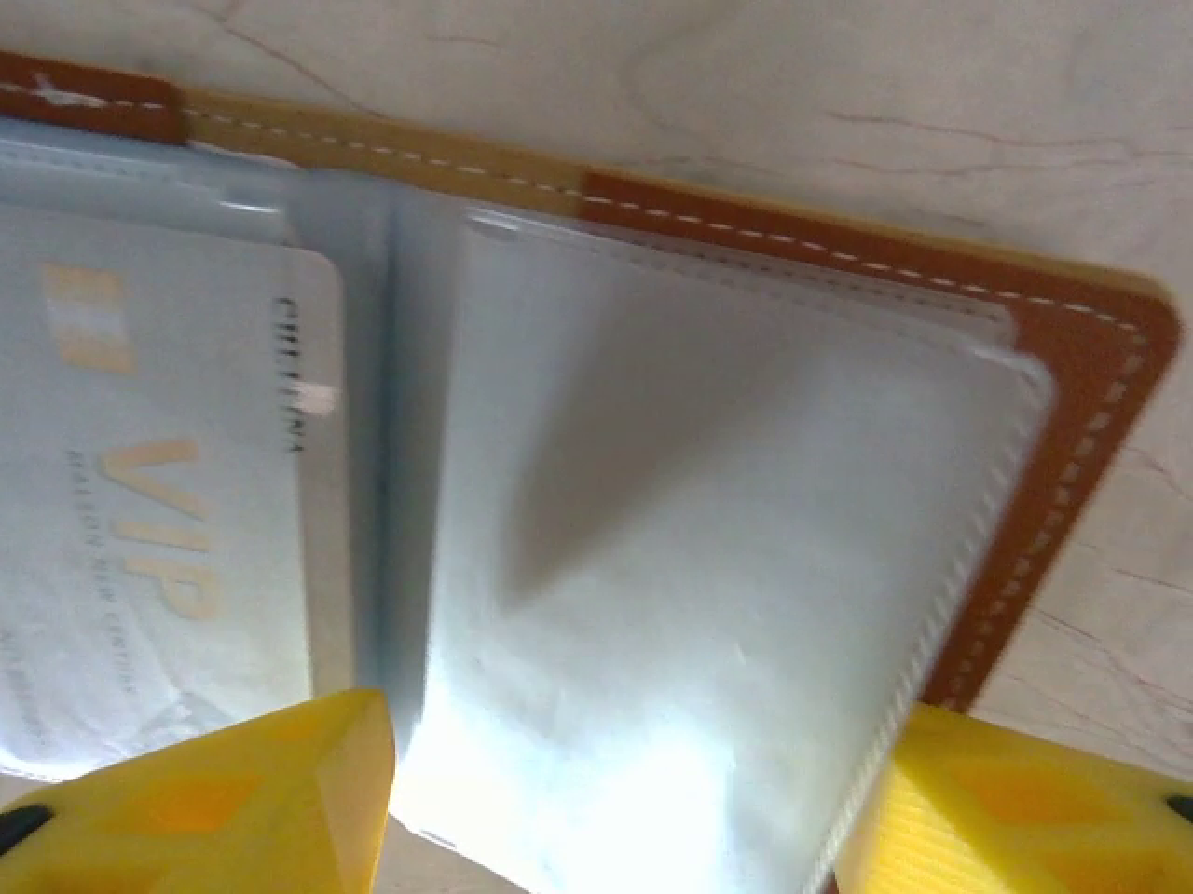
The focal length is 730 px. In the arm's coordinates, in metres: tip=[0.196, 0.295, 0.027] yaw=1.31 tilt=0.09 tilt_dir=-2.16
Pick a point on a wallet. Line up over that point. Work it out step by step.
Wallet: at (1063, 466)
Going straight down, the gripper lands at: (599, 725)
Offset right in the picture ≈ 0.053 m
Offset up in the picture ≈ 0.033 m
Picture right, in the arm's axes = (cos(yaw), sin(yaw)) = (cos(1.31), sin(1.31)) = (0.258, 0.966)
Picture up, in the arm's axes = (-sin(yaw), cos(yaw)) = (-0.966, 0.258)
Move = offset right × picture right + offset up × picture up = 0.053 × (0.258, 0.966) + 0.033 × (-0.966, 0.258) = (-0.018, 0.060) m
Goal = tip + move = (0.196, 0.295) + (-0.018, 0.060) = (0.178, 0.355) m
Length of the move = √((-0.018)² + 0.060²) = 0.063 m
Already lined up (within 0.02 m)? 0.063 ≥ 0.02, so no
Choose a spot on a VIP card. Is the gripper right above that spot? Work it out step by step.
VIP card: at (159, 503)
Going straight down, the gripper lands at: (599, 725)
Offset right in the picture ≈ -0.053 m
Offset up in the picture ≈ 0.029 m
Picture right, in the arm's axes = (cos(yaw), sin(yaw)) = (cos(1.31), sin(1.31)) = (0.258, 0.966)
Picture up, in the arm's axes = (-sin(yaw), cos(yaw)) = (-0.966, 0.258)
Move = offset right × picture right + offset up × picture up = -0.053 × (0.258, 0.966) + 0.029 × (-0.966, 0.258) = (-0.042, -0.044) m
Goal = tip + move = (0.196, 0.295) + (-0.042, -0.044) = (0.154, 0.251) m
Length of the move = √((-0.042)² + (-0.044)²) = 0.061 m
Lined up (within 0.02 m)? 0.061 ≥ 0.02, so no
